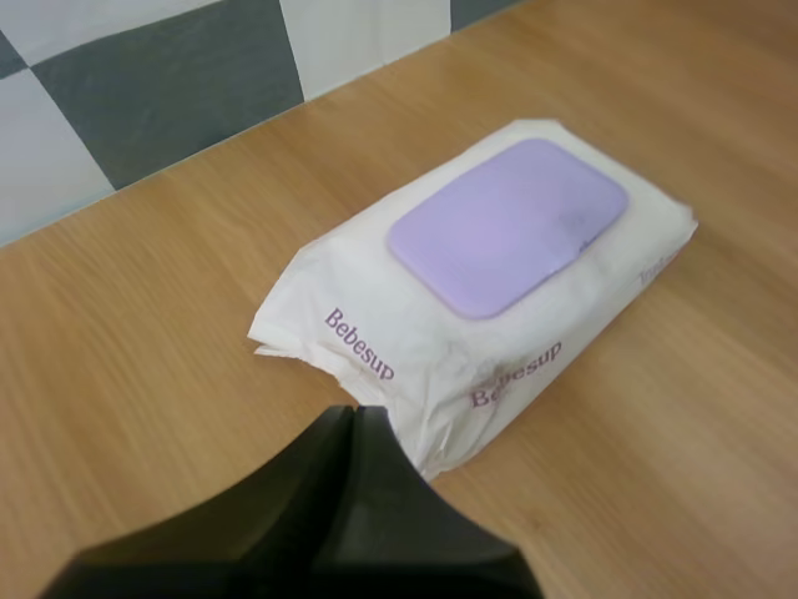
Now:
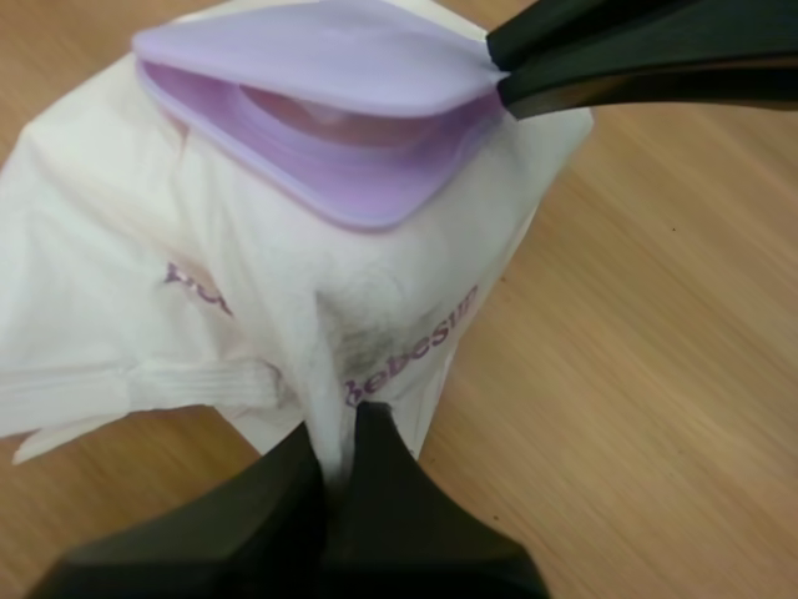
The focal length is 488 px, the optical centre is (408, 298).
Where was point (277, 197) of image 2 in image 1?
[415, 296]
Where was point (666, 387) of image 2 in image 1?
[755, 403]
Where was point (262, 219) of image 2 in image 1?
[408, 307]
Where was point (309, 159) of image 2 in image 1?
[430, 275]
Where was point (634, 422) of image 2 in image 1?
[711, 429]
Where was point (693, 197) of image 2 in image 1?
out of view
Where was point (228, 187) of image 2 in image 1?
[394, 292]
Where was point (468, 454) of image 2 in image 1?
[556, 439]
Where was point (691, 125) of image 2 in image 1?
out of view
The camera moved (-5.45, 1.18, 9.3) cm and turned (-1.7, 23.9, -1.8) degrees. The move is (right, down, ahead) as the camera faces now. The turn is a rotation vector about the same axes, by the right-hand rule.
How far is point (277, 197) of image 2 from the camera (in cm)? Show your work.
Same point in image 1: (415, 296)
Lens distortion: small
Corrected for the turn = (415, 296) rotated by (1.7, -23.9, 1.8) degrees = (200, 277)
Shift in y = 277 - 197 = 80 px
Pixels from centre = 277 - 298 = -21 px
Depth = (focal length · move down - pixels from centre · move ahead) / shift = (488 · 1.18 - (-21) · 9.3) / 80 = (575.84 - (-195.3)) / 80 = 771.14 / 80 = 9.6 cm
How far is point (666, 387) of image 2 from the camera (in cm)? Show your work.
Same point in image 1: (755, 403)
Lens distortion: small
Corrected for the turn = (755, 403) rotated by (1.7, -23.9, 1.8) degrees = (504, 378)
Shift in x = 504 - 666 = -162 px
Pixels from centre = 504 - 408 = 96 px
Depth = (focal length · move right - pixels from centre · move ahead) / shift = (488 · (-5.45) - 96 · 9.3) / (-162) = (-2659.6 - 892.8) / (-162) = -3552.4 / (-162) = 21.9 cm
